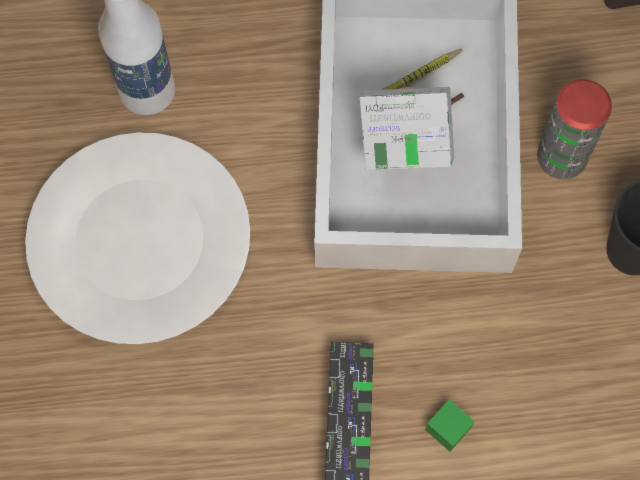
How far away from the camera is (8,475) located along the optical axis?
1288 mm

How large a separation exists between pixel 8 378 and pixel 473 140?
53.5cm

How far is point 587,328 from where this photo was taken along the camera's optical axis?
133.4 centimetres

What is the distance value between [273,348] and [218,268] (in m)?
0.099

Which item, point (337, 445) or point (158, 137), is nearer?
point (337, 445)

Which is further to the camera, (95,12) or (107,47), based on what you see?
(95,12)

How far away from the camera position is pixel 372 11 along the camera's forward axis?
1436 mm

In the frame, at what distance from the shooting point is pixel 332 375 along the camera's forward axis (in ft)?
4.197

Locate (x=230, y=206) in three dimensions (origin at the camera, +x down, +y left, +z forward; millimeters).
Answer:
(-34, 92, 1366)

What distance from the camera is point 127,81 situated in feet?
4.402

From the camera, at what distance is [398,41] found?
1.439 m

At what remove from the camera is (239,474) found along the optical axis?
50.66 inches

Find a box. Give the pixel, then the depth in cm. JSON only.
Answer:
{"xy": [407, 128], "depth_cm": 129.2}

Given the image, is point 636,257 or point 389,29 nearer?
point 636,257

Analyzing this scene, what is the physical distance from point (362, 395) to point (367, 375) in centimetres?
2.0

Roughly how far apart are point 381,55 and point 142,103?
26.1cm

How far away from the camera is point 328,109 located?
133.3cm

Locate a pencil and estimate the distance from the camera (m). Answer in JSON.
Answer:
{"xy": [424, 70], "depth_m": 1.416}

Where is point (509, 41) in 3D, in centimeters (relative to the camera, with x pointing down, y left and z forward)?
(-20.2, -19.3, 135.7)
